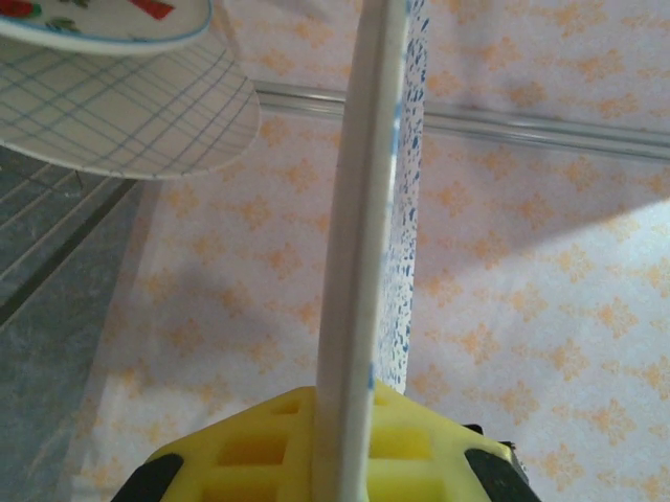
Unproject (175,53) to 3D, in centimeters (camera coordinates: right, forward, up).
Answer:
(-13.4, 35.6, 17.3)

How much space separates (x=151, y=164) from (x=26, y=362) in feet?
1.093

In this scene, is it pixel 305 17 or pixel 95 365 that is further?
pixel 95 365

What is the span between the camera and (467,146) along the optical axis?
65.6cm

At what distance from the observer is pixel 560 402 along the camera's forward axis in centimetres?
56.9

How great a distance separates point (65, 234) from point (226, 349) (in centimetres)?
26.8

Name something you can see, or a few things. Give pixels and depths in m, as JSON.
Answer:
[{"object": "plaid-lined plate", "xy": [126, 114], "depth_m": 0.283}]

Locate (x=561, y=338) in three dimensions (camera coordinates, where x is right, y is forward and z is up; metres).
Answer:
(0.333, 0.587, -0.124)

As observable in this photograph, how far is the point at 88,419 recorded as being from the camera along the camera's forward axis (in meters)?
0.608

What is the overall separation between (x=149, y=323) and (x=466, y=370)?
0.481 metres

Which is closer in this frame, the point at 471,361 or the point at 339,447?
the point at 339,447

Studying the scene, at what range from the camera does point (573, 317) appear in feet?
1.941

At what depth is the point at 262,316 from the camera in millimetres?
624

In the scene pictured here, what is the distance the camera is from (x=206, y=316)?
2.066 feet

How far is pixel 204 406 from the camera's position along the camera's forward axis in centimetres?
60.2

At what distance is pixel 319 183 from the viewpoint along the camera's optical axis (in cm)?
66.0

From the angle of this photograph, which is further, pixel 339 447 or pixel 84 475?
pixel 84 475

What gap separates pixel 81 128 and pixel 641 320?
706 mm
